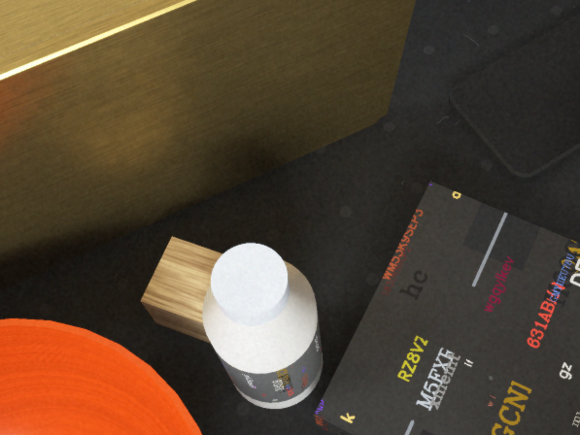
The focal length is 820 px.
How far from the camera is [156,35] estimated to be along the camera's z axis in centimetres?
29.4

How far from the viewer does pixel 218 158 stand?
424mm

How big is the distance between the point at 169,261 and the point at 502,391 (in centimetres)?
17.5

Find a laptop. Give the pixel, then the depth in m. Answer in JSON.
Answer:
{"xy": [147, 81], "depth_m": 0.321}

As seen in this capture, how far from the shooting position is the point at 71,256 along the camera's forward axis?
458 millimetres

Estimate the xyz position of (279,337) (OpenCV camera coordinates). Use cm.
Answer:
(-0.4, 4.9, 33.4)

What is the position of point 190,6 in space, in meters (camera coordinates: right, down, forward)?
(-0.035, -0.075, 0.287)

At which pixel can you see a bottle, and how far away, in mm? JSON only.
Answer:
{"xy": [263, 325], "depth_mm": 327}

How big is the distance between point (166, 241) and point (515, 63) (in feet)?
0.762

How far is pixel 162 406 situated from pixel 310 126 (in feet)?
0.547

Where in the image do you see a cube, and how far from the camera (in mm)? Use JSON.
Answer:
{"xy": [181, 287], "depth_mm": 411}

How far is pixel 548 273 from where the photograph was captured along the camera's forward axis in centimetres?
40.9

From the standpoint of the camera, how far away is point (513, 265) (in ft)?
1.352

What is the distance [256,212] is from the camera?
1.531 feet

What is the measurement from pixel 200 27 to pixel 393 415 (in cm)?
20.1

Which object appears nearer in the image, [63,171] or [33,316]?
[63,171]

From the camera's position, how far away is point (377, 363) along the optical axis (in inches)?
15.60

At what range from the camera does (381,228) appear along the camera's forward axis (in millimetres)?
457
